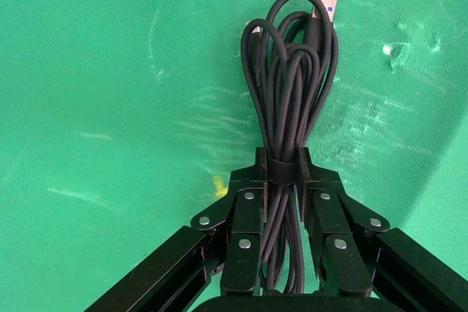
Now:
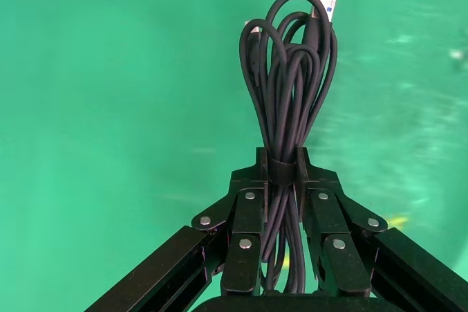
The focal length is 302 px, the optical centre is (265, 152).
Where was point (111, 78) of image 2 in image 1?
out of view
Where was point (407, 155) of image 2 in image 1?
[325, 157]
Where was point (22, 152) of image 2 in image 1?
out of view
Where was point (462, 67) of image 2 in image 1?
[388, 61]
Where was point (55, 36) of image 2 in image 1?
out of view
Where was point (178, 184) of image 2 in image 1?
[49, 175]
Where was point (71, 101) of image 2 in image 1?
out of view
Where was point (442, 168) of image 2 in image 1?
[361, 174]
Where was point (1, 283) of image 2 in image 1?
out of view
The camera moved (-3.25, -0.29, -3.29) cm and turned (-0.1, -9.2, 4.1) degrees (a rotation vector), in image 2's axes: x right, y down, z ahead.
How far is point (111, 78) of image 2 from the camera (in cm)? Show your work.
Match in image 1: out of view, so can't triangulate
Estimated depth ≈ 22.8 cm
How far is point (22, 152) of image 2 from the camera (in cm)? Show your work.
Match in image 1: out of view, so can't triangulate
Estimated depth ≈ 25.6 cm
